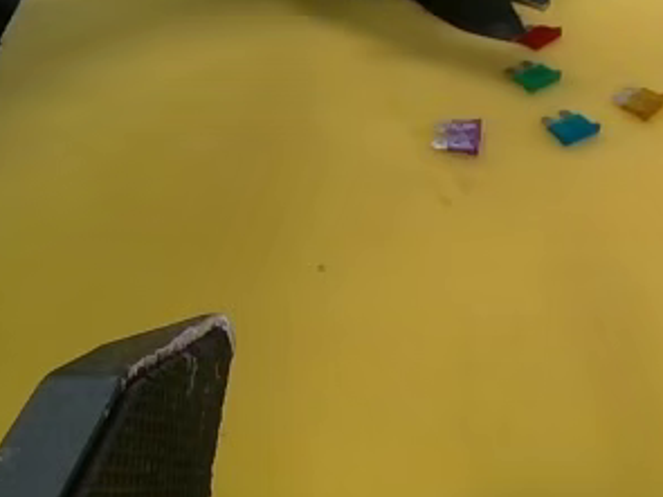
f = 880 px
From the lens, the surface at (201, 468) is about 9.5 centimetres away.
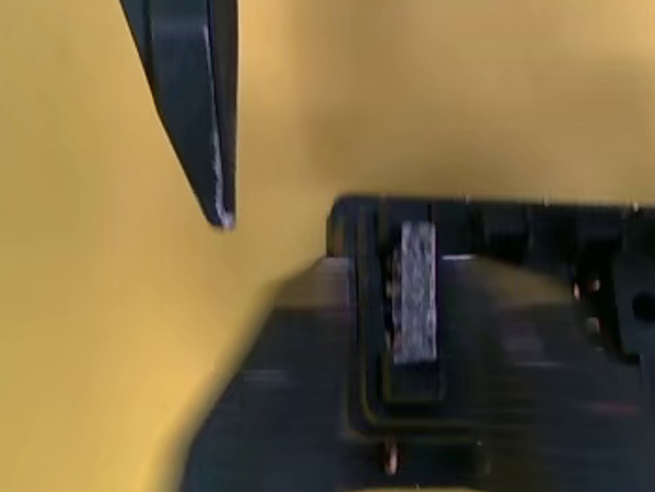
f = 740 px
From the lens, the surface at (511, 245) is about 12.2 centimetres away.
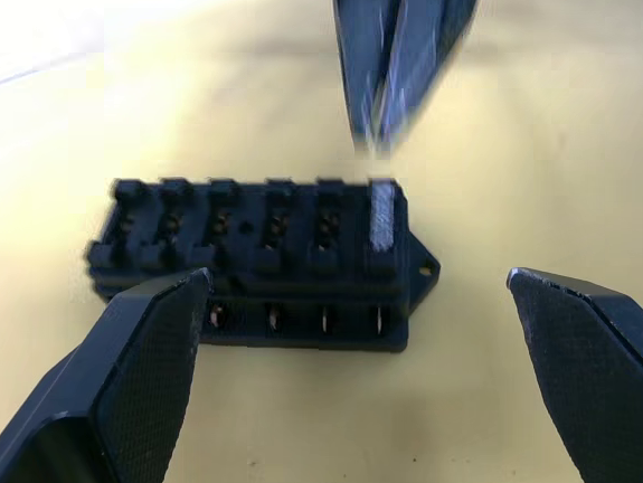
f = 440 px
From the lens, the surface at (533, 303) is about 9.0 centimetres away.
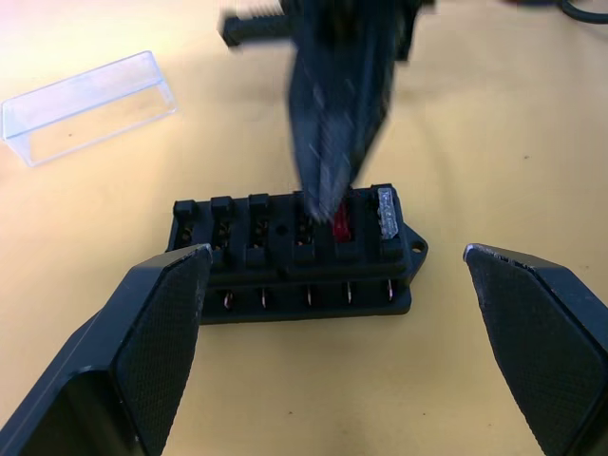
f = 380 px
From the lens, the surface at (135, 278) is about 7.2 centimetres away.
